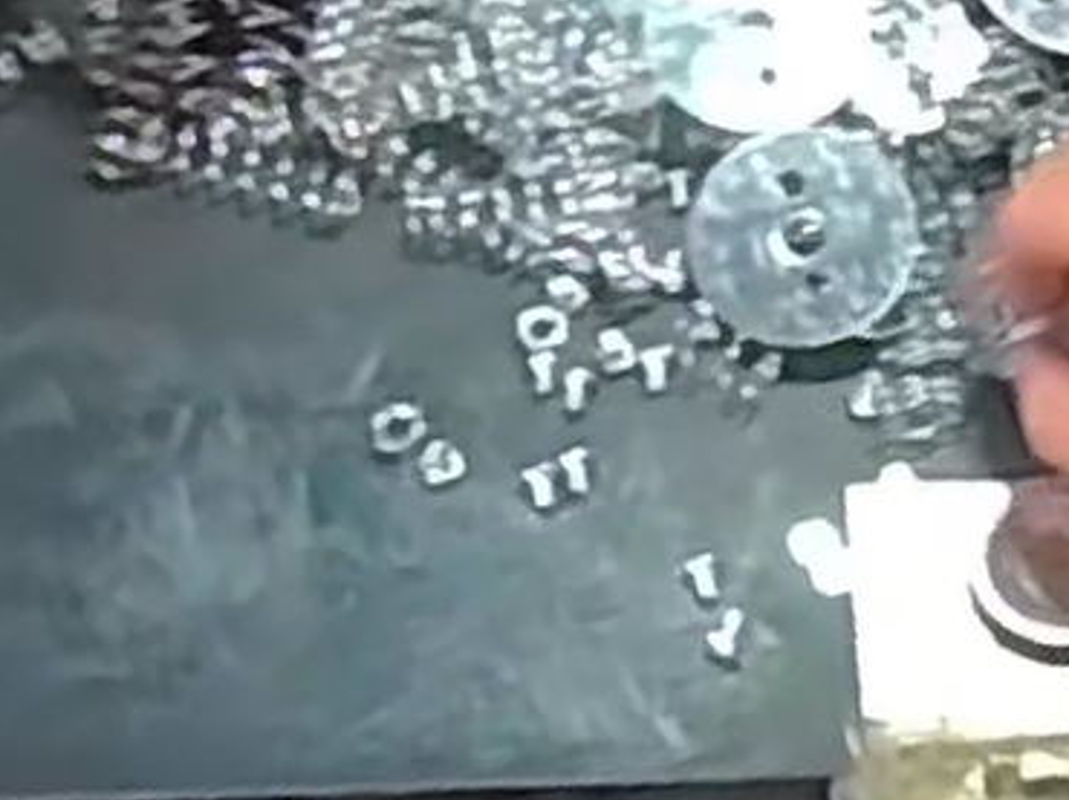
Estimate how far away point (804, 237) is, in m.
0.451
